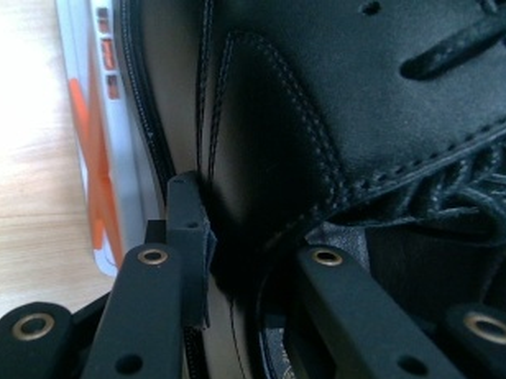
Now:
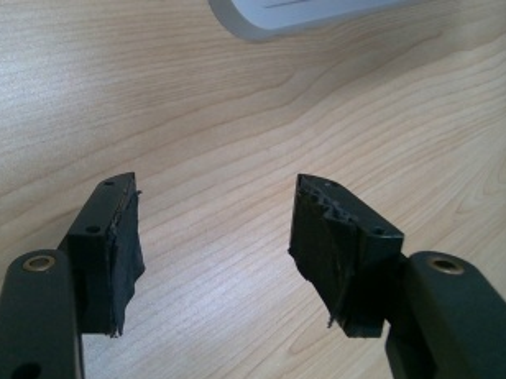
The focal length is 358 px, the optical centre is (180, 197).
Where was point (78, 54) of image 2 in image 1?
[22, 283]
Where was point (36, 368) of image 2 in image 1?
on the gripper
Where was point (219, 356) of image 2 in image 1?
out of view
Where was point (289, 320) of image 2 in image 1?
out of view
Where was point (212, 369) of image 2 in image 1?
out of view
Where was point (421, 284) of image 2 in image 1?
on the gripper
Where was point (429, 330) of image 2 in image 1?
on the gripper
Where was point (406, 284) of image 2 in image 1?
on the gripper
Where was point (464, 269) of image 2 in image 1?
on the gripper
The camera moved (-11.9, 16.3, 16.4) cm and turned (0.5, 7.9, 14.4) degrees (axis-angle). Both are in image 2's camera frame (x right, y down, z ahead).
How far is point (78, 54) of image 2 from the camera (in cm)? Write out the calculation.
Match in image 1: (22, 283)
Lens distortion: small
Corrected for the turn = (22, 283) rotated by (-0.5, -7.9, -14.4) degrees = (-11, 338)
Disparity in y = 338 - 54 = 284 px
Pixels from centre = 338 - 197 = 141 px
Depth = (focal length * move down - pixels from centre * move ahead) / disparity = (358 * 16.3 - 141 * 16.4) / 284 = (5835.4 - 2312.4) / 284 = 3523 / 284 = 12.4 cm
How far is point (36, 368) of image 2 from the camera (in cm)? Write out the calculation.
Match in image 1: it moves with the camera, so can't triangulate
Depth ~ 4.9 cm
